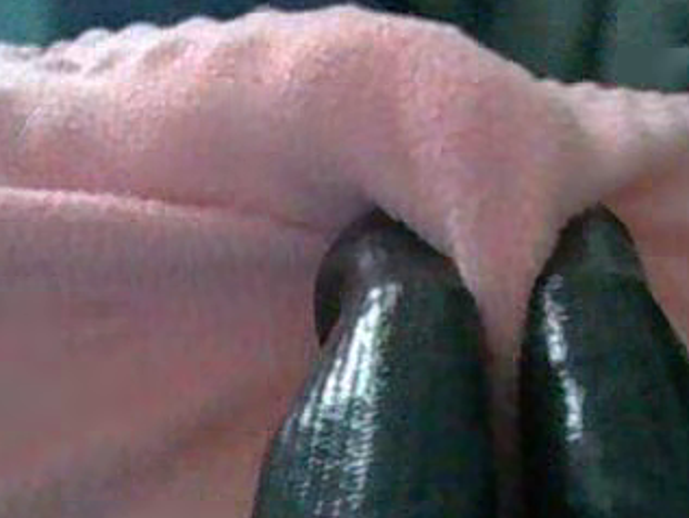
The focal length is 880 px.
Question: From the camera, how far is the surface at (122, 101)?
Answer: 10.8 centimetres.

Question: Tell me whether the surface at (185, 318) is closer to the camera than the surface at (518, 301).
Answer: No.

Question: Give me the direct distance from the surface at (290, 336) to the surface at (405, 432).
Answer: 3.8 centimetres.

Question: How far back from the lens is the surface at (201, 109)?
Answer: 10.1 centimetres.

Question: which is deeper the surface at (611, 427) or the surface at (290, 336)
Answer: The surface at (290, 336).

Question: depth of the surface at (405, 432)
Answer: 6.2 centimetres.

